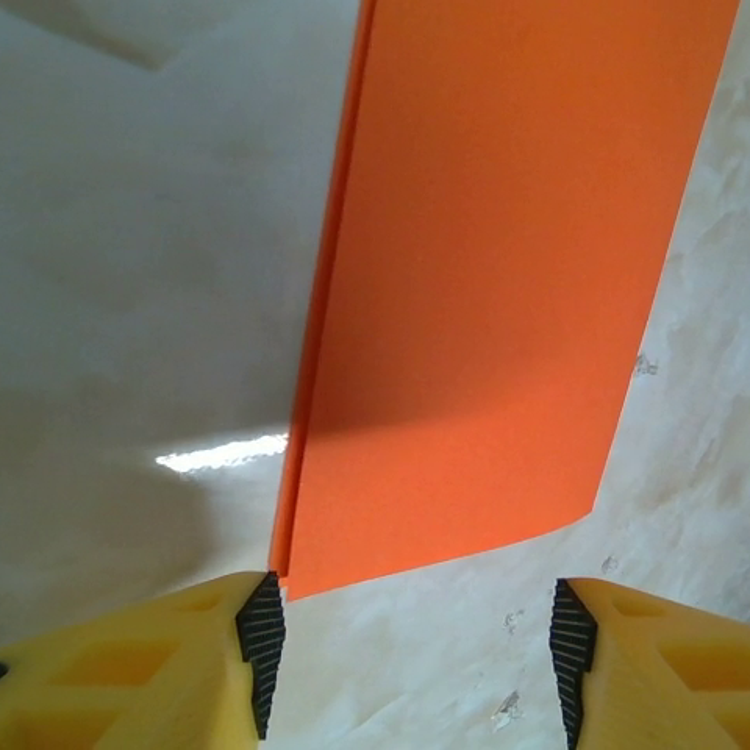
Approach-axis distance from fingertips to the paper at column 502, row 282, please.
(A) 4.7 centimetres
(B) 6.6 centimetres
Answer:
A
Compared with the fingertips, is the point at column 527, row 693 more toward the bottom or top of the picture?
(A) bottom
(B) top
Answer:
A
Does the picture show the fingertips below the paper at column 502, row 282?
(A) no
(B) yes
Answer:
B
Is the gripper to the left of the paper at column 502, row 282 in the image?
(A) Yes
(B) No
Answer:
A
